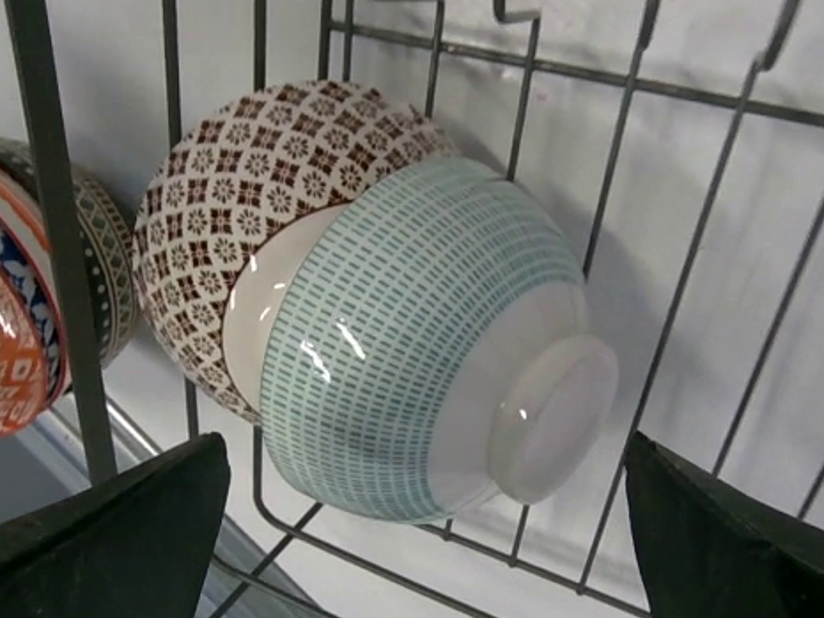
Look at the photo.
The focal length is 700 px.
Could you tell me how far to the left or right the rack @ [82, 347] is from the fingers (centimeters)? 10.0 cm left, more or less.
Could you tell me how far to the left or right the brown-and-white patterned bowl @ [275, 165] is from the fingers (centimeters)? 3.9 cm left, more or less.
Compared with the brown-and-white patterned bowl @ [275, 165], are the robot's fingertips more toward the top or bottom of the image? The robot's fingertips are closer to the bottom edge than the brown-and-white patterned bowl @ [275, 165].
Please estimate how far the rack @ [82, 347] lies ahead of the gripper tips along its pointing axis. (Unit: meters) About 0.049 m along the axis.
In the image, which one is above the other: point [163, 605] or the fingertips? The fingertips appear above point [163, 605] in the image.
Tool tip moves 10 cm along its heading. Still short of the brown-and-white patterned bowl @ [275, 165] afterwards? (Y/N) N
